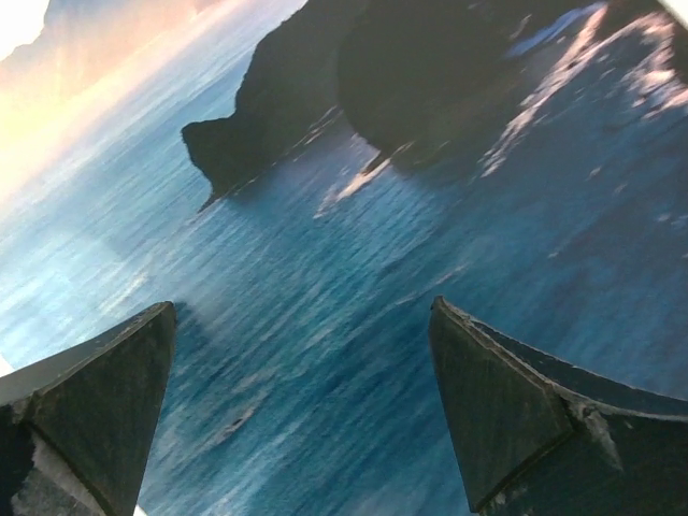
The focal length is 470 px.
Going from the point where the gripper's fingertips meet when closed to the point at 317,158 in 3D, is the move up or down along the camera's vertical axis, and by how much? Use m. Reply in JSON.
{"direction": "up", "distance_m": 0.053}

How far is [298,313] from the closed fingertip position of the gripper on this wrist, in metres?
0.010

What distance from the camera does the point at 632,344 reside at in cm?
17.8

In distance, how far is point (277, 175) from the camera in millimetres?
162

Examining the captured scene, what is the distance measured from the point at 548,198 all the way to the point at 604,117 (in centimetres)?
4.1

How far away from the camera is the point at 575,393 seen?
0.255ft

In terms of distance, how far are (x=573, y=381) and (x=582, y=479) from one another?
2.0 cm

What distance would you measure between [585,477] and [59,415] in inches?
3.31

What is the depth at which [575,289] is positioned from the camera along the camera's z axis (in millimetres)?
176

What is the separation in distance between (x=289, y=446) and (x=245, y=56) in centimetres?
13.7

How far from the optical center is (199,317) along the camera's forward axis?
15.3cm

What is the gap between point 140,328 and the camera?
0.113 metres

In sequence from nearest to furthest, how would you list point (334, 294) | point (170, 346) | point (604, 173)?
1. point (170, 346)
2. point (334, 294)
3. point (604, 173)

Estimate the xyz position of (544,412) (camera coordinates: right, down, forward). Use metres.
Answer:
(0.033, 0.026, 0.080)

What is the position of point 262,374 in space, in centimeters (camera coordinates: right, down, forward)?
(-2.8, 3.9, 15.5)

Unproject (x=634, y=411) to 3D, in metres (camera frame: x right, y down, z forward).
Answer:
(0.039, 0.021, 0.066)

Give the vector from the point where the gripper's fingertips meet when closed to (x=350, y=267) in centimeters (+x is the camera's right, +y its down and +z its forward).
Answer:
(1.6, -1.4, 1.4)

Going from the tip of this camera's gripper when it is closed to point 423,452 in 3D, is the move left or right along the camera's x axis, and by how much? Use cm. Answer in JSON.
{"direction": "right", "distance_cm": 4.1}

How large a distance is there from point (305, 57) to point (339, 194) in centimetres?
5.2

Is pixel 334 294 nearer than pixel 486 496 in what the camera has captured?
No

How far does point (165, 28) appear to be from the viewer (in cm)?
16.2

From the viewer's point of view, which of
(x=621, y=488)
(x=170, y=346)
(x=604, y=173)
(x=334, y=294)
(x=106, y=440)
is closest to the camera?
(x=621, y=488)

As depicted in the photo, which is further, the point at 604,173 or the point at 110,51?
the point at 604,173

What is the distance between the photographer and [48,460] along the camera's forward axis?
72 mm

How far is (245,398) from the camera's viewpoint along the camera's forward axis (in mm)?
153

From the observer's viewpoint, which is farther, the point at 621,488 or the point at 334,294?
the point at 334,294

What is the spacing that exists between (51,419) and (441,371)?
0.334 feet
